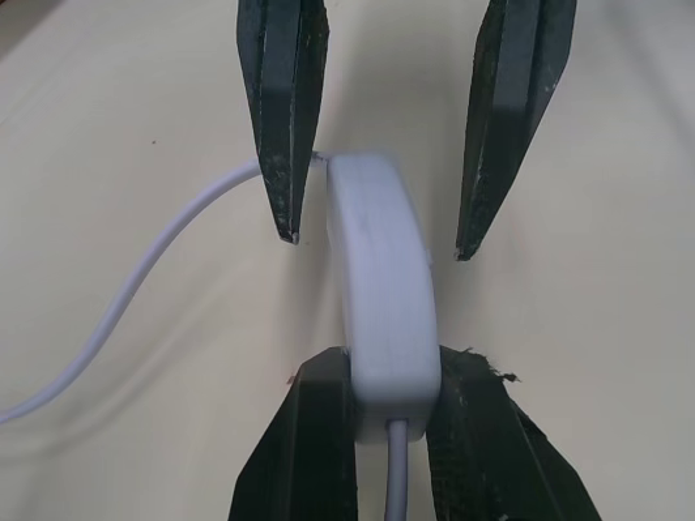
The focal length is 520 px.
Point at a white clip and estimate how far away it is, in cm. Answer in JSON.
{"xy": [382, 260], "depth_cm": 8.6}
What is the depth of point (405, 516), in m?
0.079
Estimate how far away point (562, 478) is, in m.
0.065
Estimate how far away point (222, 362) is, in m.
0.167
